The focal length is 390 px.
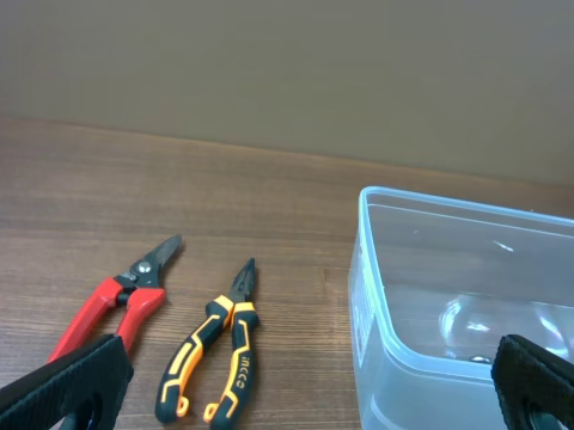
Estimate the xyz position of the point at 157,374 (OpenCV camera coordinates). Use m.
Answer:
(-0.089, 0.110, 0.272)

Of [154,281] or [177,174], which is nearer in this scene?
[154,281]

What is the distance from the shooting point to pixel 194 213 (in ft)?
1.45

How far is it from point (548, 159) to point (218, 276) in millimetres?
614

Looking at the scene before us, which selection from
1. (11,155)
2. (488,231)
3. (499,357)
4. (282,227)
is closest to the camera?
(499,357)

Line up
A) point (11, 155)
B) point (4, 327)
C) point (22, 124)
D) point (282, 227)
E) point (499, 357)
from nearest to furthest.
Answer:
point (499, 357) < point (4, 327) < point (282, 227) < point (11, 155) < point (22, 124)

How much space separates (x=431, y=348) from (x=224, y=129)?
433mm

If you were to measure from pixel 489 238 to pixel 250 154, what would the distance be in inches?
14.21

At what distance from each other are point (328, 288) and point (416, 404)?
0.17 m

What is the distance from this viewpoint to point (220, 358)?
0.29 meters

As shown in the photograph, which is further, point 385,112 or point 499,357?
point 385,112

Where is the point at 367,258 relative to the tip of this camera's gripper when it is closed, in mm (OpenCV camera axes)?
(48, -5, 160)

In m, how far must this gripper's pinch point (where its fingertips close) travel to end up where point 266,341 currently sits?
0.22

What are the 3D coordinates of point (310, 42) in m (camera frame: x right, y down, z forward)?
(0.033, -0.238, 0.532)

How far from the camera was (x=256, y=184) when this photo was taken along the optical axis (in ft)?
1.69

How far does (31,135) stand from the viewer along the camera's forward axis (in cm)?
54.1

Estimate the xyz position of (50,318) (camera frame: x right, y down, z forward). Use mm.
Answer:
(-176, 77, 300)

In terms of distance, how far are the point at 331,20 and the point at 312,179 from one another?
21.5cm

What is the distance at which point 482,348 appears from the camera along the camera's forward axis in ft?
1.08

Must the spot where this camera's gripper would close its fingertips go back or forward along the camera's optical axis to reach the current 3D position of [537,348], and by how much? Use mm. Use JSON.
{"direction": "back", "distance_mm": 17}

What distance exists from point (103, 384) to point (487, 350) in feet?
1.09

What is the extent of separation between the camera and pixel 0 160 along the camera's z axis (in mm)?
478

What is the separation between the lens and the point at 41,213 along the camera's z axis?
1.331 ft

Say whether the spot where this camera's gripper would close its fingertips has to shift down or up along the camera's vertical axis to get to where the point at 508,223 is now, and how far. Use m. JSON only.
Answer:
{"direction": "up", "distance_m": 0.026}

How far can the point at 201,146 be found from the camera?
59.0cm

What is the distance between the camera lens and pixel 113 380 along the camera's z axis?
9.2cm

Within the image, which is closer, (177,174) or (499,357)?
(499,357)
